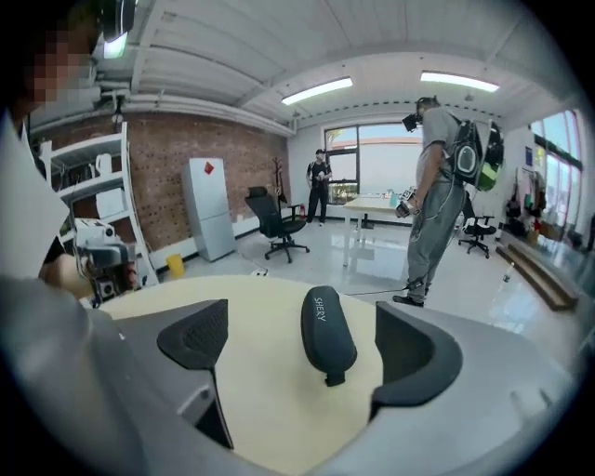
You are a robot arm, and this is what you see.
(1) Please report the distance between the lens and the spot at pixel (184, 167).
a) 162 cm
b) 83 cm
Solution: a
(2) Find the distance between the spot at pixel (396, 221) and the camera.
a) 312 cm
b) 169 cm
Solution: a
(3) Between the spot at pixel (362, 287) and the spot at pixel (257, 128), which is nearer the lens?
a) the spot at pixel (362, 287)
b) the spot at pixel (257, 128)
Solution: a
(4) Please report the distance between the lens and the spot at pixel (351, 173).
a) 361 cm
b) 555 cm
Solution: a
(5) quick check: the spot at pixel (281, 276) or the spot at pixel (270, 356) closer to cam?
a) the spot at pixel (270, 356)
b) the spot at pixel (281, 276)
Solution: a
